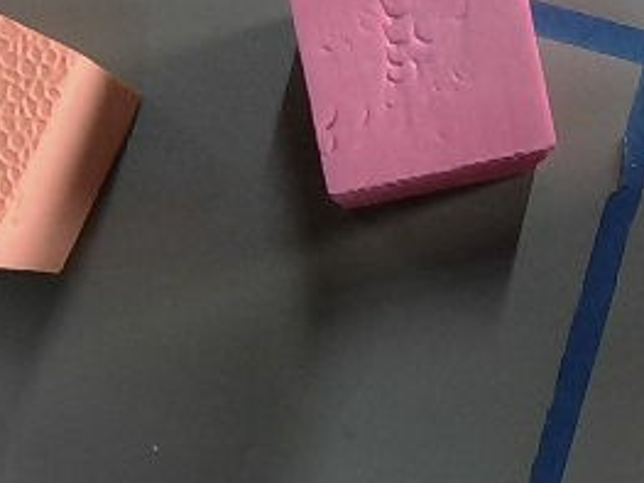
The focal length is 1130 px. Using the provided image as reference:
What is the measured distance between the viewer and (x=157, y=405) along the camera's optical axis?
1.148 ft

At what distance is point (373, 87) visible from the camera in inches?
11.45

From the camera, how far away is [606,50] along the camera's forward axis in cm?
34.1

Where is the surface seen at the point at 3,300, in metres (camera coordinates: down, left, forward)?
(0.018, 0.096, 0.356)

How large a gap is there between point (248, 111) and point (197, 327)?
6.7 cm

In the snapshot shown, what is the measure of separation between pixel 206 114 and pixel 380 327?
83mm

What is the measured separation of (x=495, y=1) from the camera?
28.8 centimetres

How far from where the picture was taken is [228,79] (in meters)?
0.352

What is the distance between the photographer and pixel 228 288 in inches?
13.75

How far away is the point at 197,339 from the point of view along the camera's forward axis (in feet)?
1.147

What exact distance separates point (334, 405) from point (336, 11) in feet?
0.393

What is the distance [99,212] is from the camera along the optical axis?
1.161 feet

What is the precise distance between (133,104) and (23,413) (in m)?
0.100

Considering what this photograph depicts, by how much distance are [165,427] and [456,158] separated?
0.422 feet

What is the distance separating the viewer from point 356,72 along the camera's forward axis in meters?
0.291

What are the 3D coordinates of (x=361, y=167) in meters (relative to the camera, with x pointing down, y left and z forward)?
(-0.019, -0.010, 0.290)

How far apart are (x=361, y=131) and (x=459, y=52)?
0.104ft

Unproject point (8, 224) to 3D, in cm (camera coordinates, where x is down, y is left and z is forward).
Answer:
(-0.4, 8.0, 30.2)
